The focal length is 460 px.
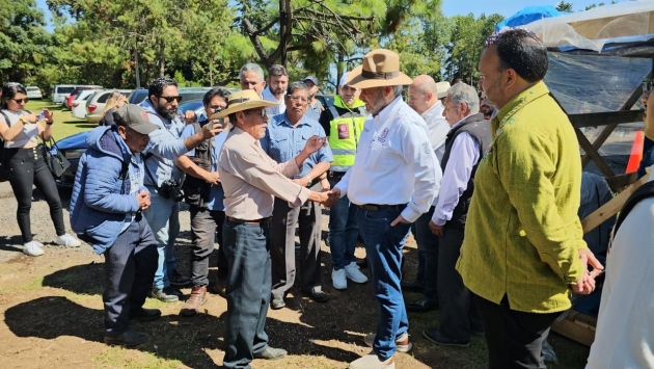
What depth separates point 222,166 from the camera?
9.89ft

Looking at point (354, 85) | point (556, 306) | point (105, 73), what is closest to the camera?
point (556, 306)

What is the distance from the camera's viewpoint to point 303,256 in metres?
4.43

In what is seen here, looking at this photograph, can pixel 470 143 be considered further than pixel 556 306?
Yes

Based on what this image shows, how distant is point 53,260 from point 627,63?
7.40 m

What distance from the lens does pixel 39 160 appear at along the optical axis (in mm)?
5477

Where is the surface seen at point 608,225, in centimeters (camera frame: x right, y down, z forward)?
(243, 35, 396)

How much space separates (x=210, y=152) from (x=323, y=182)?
1102 millimetres

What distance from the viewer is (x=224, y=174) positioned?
3027mm

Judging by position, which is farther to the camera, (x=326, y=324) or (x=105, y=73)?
(x=105, y=73)

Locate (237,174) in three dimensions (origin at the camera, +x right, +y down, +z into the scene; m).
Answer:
(-0.58, -0.07, 2.96)

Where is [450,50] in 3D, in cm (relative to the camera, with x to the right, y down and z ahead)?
(1820, -1981, 6794)

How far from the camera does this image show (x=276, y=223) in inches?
165

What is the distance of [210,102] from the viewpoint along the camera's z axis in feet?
14.0

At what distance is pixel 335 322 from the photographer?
13.0ft

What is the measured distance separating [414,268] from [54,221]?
4.43 metres

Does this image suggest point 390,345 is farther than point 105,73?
No

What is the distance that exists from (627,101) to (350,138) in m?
3.62

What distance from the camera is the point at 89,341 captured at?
359cm

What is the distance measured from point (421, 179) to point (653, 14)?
262cm

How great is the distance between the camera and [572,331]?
11.3 feet

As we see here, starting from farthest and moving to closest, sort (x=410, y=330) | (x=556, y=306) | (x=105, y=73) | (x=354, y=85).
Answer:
1. (x=105, y=73)
2. (x=410, y=330)
3. (x=354, y=85)
4. (x=556, y=306)

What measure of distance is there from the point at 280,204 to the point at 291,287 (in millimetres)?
875
